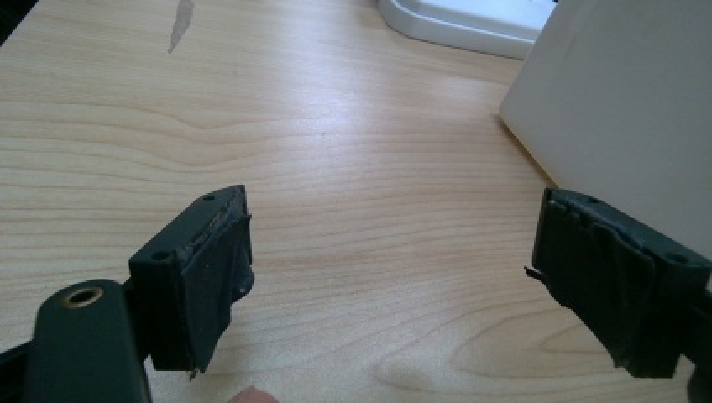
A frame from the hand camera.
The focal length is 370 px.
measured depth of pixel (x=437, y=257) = 146mm.
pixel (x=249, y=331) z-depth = 108mm.
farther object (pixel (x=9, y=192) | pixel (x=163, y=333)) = Pixel (x=9, y=192).
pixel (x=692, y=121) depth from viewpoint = 138mm.
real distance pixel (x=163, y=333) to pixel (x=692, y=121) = 186mm.
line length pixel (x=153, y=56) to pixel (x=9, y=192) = 100mm.
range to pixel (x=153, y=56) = 187mm.
